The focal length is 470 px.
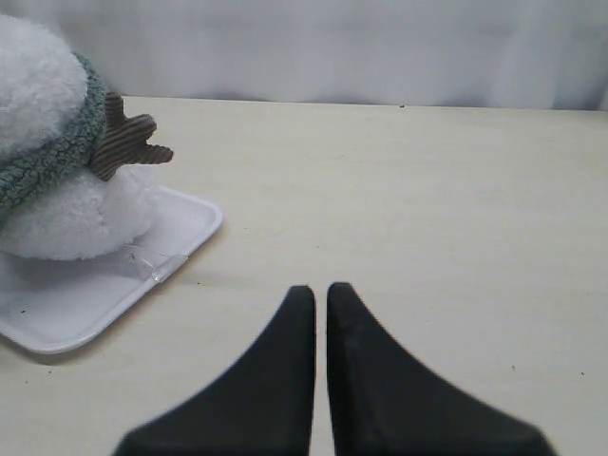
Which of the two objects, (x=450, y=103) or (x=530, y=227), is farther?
(x=450, y=103)

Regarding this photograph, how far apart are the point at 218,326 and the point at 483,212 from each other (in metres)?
0.308

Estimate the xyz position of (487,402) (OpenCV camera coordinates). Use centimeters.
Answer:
(12.4, 12.9, 31.7)

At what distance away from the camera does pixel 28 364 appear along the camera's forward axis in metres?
0.324

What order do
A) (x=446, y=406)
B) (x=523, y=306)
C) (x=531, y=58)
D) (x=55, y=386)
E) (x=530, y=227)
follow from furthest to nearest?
(x=531, y=58), (x=530, y=227), (x=523, y=306), (x=55, y=386), (x=446, y=406)

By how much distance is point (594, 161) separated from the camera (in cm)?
61.4

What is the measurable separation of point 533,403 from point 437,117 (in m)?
0.481

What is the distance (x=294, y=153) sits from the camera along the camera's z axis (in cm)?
59.6

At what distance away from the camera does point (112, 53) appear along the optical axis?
0.698 metres

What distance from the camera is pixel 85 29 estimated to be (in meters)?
0.677

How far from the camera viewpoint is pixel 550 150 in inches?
25.10

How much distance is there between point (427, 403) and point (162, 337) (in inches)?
12.53

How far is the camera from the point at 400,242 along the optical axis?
17.93 inches

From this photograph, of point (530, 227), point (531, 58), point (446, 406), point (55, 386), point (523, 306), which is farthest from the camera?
point (531, 58)

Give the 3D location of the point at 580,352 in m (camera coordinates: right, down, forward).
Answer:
(0.209, 0.108, 0.356)

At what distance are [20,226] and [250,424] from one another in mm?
355

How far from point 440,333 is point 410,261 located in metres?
0.084

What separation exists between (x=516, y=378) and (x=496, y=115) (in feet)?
1.633

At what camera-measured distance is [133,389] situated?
31.2 centimetres

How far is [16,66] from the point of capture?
0.997ft

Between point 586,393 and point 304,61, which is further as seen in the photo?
point 304,61

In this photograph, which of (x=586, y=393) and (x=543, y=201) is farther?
(x=543, y=201)

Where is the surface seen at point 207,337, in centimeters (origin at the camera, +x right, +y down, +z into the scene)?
(-7.1, 9.6, 35.2)
